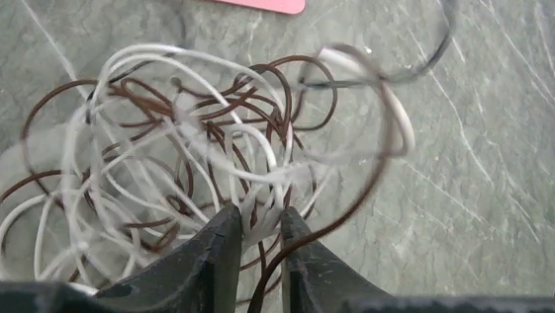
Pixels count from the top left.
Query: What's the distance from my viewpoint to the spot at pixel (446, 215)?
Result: around 28 cm
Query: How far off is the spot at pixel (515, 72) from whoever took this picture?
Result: around 37 cm
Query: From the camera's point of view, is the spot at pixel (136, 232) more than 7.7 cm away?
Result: yes
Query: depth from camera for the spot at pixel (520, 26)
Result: around 40 cm
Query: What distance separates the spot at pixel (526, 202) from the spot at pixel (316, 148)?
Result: around 18 cm
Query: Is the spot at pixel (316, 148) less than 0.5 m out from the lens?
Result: yes
